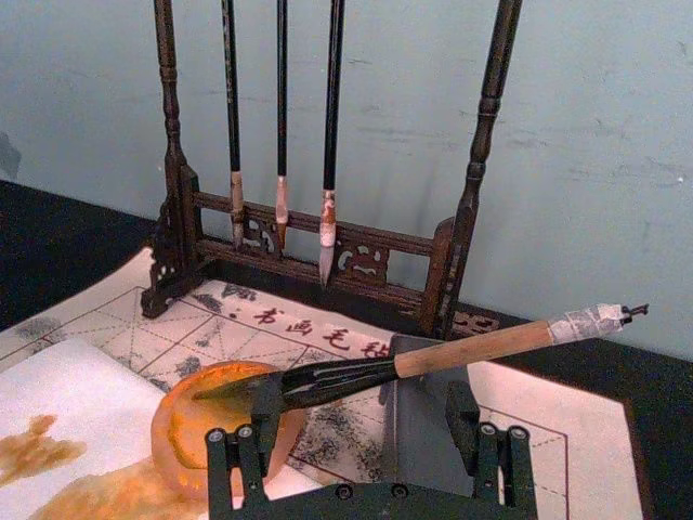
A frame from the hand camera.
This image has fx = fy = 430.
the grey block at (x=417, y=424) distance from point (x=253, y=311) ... 22.7 centimetres
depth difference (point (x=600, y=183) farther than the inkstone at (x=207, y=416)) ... 8.5 centimetres
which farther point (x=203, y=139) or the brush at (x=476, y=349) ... Point (x=203, y=139)
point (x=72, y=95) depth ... 57.4 centimetres
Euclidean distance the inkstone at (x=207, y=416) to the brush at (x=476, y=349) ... 17.2 centimetres
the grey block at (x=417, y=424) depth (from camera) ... 21.7 centimetres
